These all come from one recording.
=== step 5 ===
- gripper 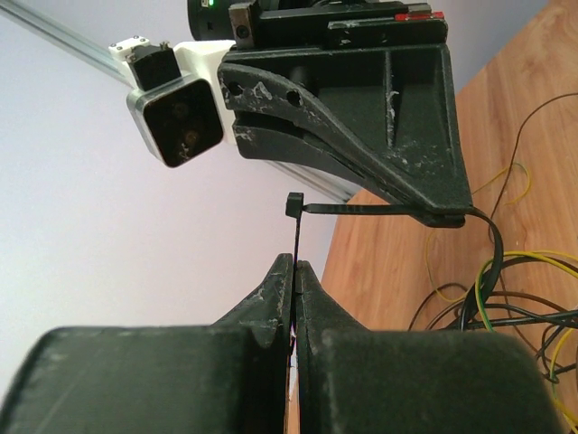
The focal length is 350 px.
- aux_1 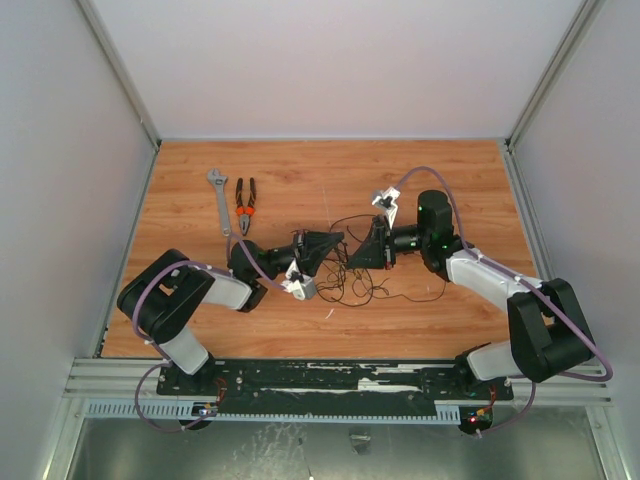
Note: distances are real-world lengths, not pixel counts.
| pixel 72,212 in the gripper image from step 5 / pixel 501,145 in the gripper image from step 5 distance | 0.69 m |
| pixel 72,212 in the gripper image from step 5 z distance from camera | 0.63 m |
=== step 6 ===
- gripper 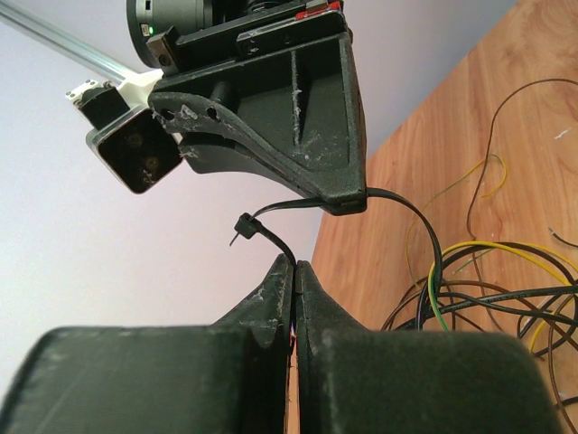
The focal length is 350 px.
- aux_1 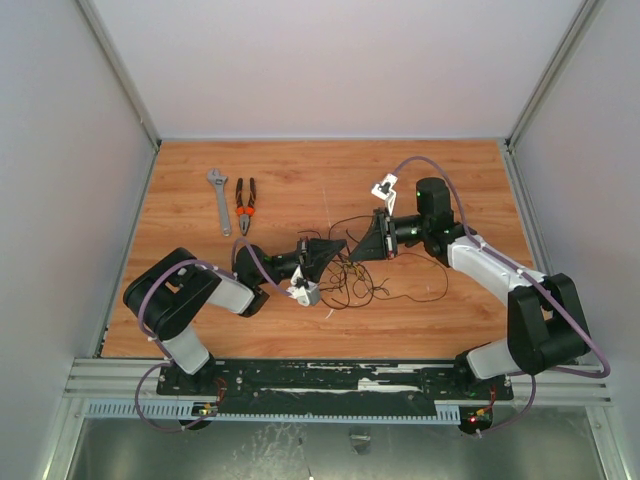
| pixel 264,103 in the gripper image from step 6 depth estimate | 0.16 m |
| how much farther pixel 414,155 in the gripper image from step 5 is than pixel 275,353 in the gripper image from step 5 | 0.08 m |
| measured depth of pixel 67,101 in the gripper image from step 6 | 0.74 m |
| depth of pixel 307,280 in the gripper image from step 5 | 0.11 m |
